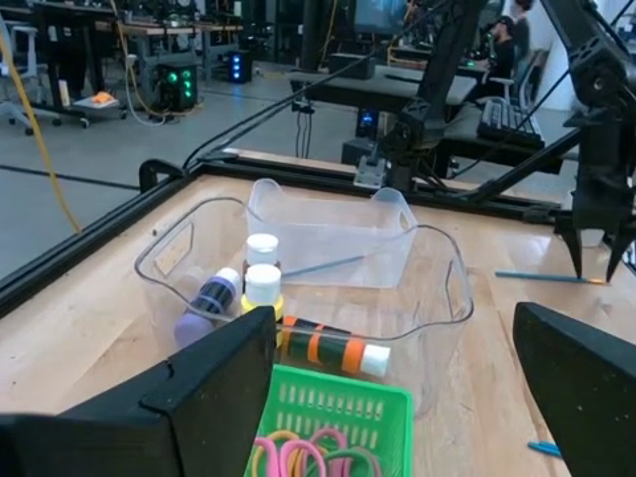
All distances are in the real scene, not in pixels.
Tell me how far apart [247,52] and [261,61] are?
0.704 ft

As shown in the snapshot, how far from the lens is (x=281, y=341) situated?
379 mm

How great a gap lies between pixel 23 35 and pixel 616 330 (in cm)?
469.9

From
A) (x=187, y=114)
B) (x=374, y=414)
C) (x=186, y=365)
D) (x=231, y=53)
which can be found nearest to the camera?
(x=186, y=365)

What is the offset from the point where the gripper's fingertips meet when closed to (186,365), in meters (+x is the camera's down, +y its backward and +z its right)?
(0.001, 0.034, -0.041)

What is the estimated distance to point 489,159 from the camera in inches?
41.40

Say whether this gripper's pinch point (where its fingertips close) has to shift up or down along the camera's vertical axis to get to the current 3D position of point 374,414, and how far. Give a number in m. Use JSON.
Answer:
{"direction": "down", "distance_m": 0.103}

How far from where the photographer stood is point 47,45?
4.04 m

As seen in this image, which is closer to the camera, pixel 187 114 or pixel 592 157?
pixel 592 157

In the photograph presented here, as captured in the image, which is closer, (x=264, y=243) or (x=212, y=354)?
(x=212, y=354)

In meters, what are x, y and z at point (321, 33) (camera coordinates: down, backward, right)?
(-0.544, -1.143, 0.011)

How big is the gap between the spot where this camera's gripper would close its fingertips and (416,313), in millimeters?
385

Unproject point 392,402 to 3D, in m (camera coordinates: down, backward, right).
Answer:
(0.113, -0.292, 0.052)

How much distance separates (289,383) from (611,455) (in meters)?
0.26

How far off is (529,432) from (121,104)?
5128mm

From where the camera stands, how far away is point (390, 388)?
29.6cm

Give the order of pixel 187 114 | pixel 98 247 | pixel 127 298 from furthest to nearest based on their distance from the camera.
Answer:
pixel 187 114, pixel 98 247, pixel 127 298

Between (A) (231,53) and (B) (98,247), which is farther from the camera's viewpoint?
(A) (231,53)

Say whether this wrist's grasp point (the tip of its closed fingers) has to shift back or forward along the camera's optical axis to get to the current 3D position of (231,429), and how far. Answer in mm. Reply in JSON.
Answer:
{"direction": "back", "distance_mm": 28}

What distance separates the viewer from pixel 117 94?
4740 mm

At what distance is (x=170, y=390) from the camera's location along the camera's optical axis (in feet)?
0.21

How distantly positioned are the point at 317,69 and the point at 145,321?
3.123ft

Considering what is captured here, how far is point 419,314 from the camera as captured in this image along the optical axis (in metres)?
0.47

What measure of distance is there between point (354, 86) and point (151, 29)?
448.6cm

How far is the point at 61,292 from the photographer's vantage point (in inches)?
18.36

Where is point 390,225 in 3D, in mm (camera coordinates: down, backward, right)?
(-18, -603, 103)

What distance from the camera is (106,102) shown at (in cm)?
438.9
